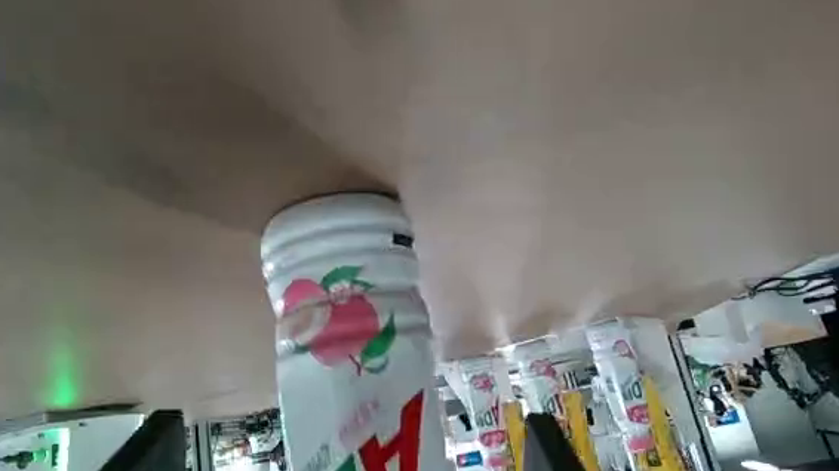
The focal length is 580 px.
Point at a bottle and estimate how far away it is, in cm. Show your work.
Position in the image: (357, 416)
Opposite edges: (278, 402), (432, 382)
Size in the image = sqrt((432 - 278)^2 + (402 - 382)^2) = 155 px
True size ≈ 5.8 cm
Distance = focal length * true size / size in the image = 580 * 5.8 / 155 = 21.7 cm
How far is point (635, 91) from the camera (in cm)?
18.8
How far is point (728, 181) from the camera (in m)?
0.30
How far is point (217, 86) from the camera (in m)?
0.14
